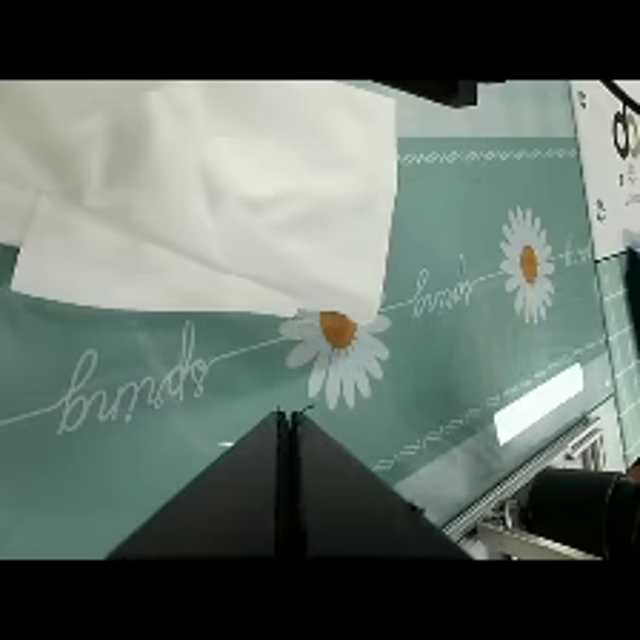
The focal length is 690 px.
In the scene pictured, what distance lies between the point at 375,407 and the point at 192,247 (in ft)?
0.633

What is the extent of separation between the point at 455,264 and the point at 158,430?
1.099 feet

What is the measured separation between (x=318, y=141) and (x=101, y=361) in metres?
0.229

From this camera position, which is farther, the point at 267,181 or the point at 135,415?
the point at 267,181

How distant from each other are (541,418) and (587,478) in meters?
0.098

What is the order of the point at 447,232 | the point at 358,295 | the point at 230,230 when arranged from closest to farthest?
1. the point at 230,230
2. the point at 358,295
3. the point at 447,232

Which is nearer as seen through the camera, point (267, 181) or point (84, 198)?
point (84, 198)

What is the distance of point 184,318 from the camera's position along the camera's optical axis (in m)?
0.387

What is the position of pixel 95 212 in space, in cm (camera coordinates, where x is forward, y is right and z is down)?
(35.1, -10.3, -6.1)

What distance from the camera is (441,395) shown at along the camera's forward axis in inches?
22.45

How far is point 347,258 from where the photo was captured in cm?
49.5

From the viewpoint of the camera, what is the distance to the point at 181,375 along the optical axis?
1.256 feet

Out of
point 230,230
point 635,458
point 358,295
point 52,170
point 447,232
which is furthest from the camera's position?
point 635,458

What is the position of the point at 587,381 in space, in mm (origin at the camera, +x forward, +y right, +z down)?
(789, 333, 58)

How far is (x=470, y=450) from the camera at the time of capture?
0.597 meters

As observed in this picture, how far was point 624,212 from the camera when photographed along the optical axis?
0.922 meters

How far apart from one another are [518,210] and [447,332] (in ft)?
0.640

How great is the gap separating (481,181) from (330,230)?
0.764 ft

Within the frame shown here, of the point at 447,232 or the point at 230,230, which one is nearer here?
the point at 230,230

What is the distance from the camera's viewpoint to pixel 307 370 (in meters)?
0.457

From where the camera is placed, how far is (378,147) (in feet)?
1.743

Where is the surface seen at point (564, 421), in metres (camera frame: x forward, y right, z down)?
(0.741, 0.288, 0.098)

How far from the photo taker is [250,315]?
423 millimetres
